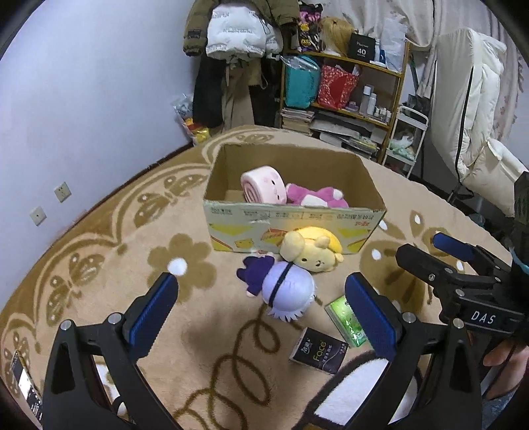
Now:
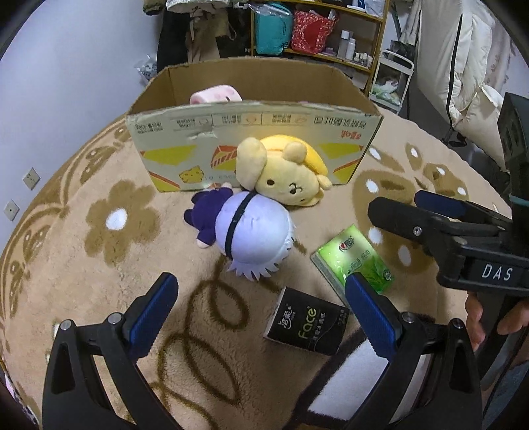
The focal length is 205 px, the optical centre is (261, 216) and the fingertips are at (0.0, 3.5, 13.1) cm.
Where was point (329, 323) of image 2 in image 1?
[334, 352]
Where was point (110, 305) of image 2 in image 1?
[174, 332]
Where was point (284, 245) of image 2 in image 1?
[308, 300]
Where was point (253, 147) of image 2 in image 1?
[297, 239]
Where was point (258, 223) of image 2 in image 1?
[294, 285]
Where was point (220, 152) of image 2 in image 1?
[269, 232]
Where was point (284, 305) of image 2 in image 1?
[305, 339]
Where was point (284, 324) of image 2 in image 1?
[304, 350]
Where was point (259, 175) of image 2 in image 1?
[297, 255]
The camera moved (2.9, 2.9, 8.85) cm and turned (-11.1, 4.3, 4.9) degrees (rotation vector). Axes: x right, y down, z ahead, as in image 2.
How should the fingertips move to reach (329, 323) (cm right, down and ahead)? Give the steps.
Match in image 1: (334, 352)
Lens distortion: too large to triangulate
Depth ≈ 14.7 cm
Right of the camera ≈ 5.7 cm
Down from the camera ≈ 9.0 cm
From the fingertips = (right, down, depth) − fingertips = (5.7, 9.0, 14.7) − (0.0, 3.5, 13.1) = (5.7, 5.5, 1.6) cm
Between the fingers? no
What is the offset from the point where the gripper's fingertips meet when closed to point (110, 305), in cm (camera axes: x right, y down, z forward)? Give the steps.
Match in image 1: (174, 332)
Lens distortion: too large to triangulate
Depth ≈ 14.9 cm
Right of the camera ≈ -15.1 cm
Down from the camera ≈ 8.9 cm
From the fingertips = (right, down, depth) − fingertips = (-15.1, 8.9, 14.9) − (0.0, 3.5, 13.1) = (-15.1, 5.4, 1.8) cm
Between the fingers? no
